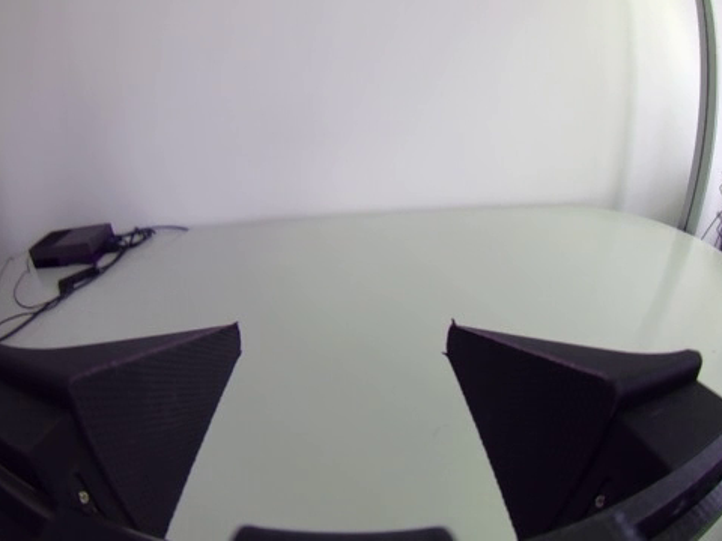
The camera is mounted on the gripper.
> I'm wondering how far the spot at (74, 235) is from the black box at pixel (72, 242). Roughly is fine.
approximately 60 mm
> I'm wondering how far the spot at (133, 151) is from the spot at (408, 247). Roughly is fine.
approximately 653 mm
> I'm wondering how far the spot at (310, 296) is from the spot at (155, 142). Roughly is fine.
approximately 512 mm
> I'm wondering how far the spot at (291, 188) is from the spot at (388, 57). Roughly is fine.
approximately 360 mm
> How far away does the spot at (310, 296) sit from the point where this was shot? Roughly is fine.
approximately 513 mm
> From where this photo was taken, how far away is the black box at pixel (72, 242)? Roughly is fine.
approximately 578 mm
